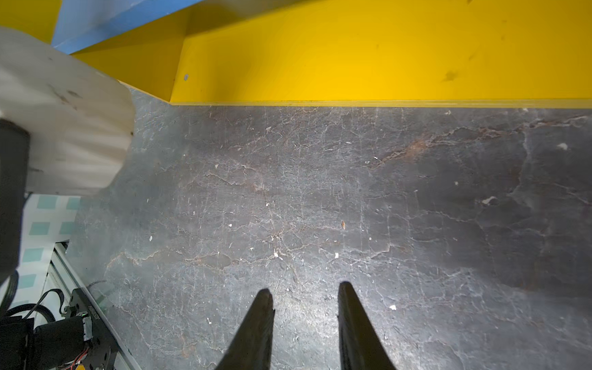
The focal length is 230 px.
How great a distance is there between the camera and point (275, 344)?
0.720 feet

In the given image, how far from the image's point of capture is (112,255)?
42.0cm

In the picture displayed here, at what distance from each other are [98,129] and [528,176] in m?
0.274

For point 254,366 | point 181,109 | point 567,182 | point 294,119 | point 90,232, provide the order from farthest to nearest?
1. point 90,232
2. point 181,109
3. point 294,119
4. point 567,182
5. point 254,366

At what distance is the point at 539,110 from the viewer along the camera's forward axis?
138 millimetres

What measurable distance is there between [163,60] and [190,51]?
0.042m

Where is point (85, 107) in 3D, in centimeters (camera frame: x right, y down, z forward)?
(-13.1, -4.5, 14.3)

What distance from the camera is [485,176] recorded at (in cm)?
14.9

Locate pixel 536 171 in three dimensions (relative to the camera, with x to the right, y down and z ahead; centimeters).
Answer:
(14.6, -0.8, 13.6)

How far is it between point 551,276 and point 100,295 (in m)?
0.592

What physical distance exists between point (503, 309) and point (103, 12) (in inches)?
12.91

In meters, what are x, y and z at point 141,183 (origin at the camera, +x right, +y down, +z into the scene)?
(-0.265, -0.003, 0.396)

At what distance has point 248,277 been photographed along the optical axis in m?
0.246

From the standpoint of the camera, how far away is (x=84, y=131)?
0.475 ft

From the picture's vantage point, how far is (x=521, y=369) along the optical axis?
0.432 ft

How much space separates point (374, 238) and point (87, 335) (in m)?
0.519

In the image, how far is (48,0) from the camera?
243 mm

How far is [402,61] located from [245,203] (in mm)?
198

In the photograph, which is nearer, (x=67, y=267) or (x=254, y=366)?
(x=254, y=366)

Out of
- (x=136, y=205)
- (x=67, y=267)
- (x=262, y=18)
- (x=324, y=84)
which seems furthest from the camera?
(x=67, y=267)

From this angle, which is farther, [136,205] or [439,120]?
[136,205]

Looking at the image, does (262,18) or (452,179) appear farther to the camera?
(262,18)

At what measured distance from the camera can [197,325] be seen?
10.97 inches
